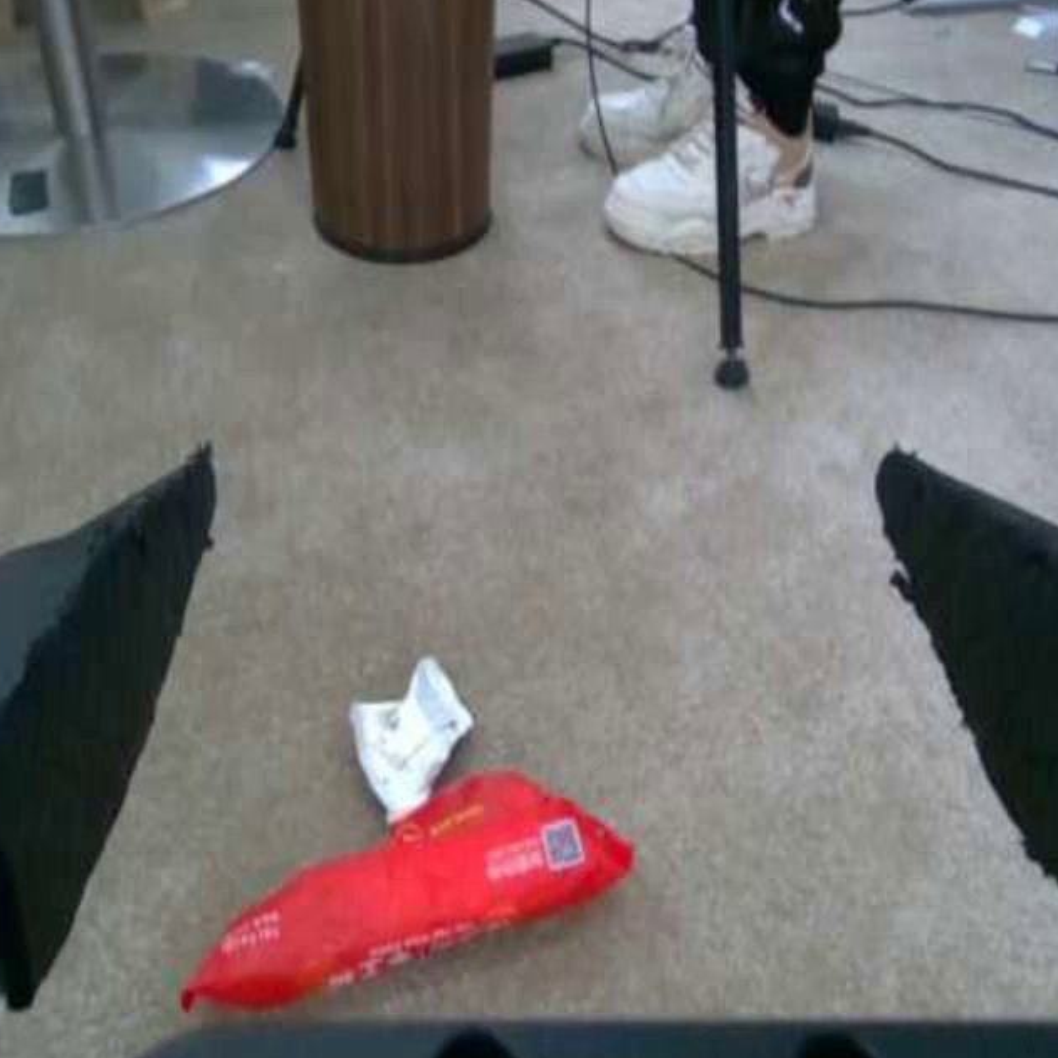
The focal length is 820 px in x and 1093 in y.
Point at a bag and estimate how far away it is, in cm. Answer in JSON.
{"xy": [417, 892], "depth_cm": 43.8}
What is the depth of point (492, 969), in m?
0.450
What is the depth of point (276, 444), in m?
0.737
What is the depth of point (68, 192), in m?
1.046
